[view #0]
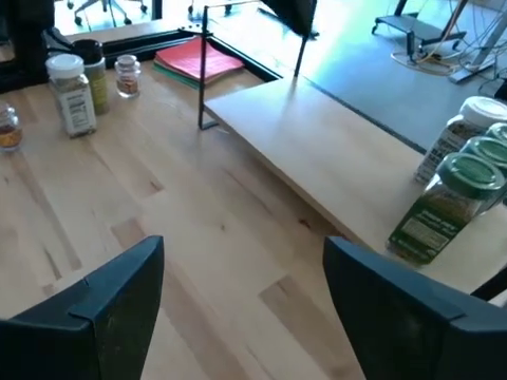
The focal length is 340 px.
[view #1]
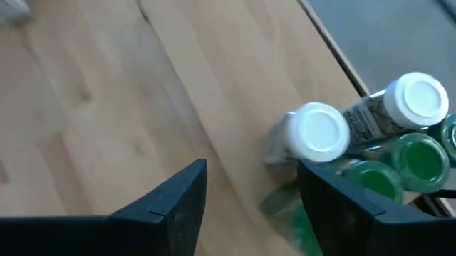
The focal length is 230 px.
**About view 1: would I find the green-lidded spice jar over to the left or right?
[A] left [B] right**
[B] right

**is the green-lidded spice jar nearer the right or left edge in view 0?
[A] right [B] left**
[A] right

